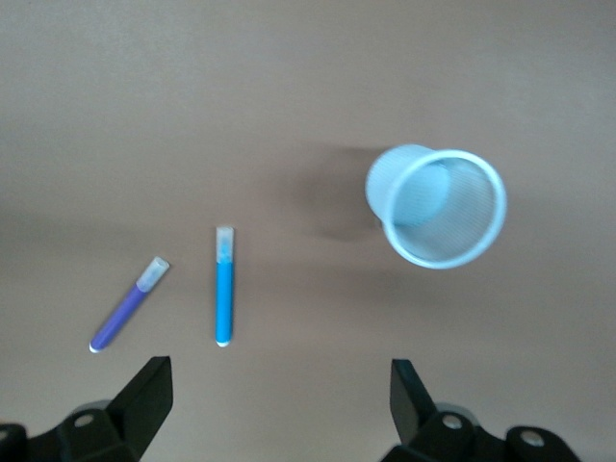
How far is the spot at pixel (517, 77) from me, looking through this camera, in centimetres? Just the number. 33.8
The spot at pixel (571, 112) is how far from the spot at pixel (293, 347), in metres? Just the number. 0.368
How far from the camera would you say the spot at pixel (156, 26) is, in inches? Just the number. 12.3
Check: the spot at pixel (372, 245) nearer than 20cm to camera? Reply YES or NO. NO.
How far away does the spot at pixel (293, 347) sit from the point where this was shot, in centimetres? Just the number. 41.8
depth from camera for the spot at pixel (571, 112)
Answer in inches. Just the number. 13.8
